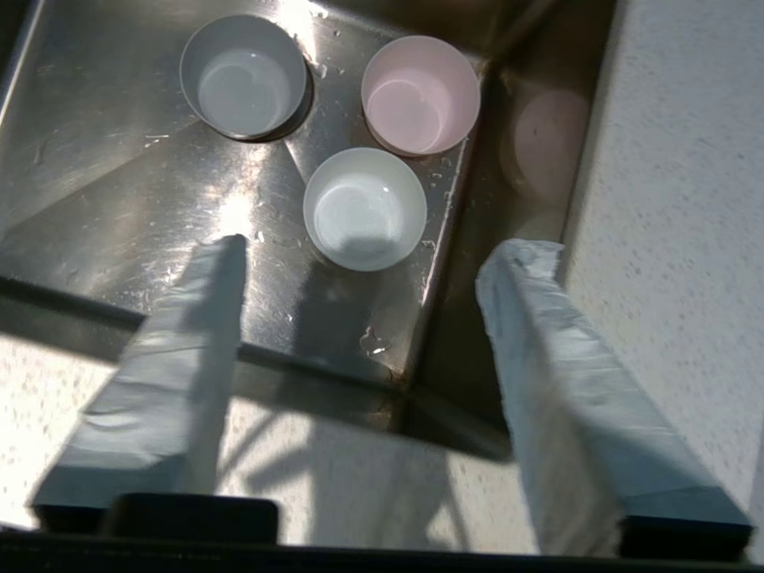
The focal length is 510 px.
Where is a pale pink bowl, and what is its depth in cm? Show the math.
Position in the image: (420, 82)
Edges: (361, 95), (479, 95)
Size in pixels = 479 - 361 = 118 px
True size: about 12.7 cm
Depth = focal length * true size / size in pixels = 510 * 12.7 / 118 = 54.9 cm
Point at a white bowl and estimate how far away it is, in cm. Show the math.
Position in the image: (364, 205)
Edges: (303, 209), (426, 209)
Size in pixels = 426 - 303 = 123 px
True size: about 12.9 cm
Depth = focal length * true size / size in pixels = 510 * 12.9 / 123 = 53.5 cm
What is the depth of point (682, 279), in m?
0.345
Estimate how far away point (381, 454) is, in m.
0.313
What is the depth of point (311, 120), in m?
0.570
